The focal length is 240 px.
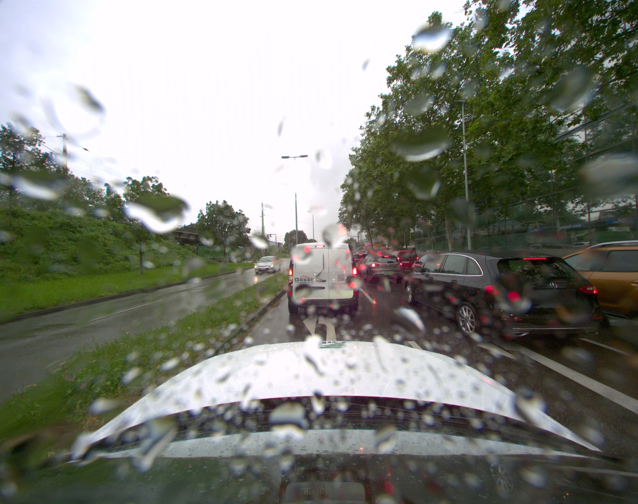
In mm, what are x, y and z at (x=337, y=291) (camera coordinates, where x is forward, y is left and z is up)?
(5562, -326, -930)

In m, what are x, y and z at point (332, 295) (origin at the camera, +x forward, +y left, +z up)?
(5.54, -0.21, -1.02)

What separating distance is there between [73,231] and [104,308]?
55.2 ft

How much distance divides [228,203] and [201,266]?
895 cm

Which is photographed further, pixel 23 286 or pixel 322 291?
pixel 23 286

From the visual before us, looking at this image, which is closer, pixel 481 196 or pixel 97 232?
pixel 481 196

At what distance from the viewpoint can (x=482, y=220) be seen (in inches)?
1441

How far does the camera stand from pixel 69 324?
952cm

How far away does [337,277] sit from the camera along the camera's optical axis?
18.3ft

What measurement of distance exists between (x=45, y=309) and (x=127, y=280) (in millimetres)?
5949

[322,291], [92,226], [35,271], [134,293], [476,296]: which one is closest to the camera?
[476,296]

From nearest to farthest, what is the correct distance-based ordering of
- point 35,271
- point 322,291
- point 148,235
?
point 322,291 < point 35,271 < point 148,235

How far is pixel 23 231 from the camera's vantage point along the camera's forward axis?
1772cm

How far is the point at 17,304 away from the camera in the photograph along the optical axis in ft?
27.0

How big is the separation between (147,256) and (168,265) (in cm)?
242

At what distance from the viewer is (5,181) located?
50.5 feet

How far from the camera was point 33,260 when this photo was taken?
48.4 feet

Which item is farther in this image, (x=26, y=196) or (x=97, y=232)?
(x=26, y=196)

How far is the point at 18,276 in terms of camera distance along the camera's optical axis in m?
12.6

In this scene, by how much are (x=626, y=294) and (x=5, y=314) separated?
50.1 ft

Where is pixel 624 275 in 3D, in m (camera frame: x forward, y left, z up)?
(4.21, -5.29, -0.43)

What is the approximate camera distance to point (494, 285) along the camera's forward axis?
3740 mm

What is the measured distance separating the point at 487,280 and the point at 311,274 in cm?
341
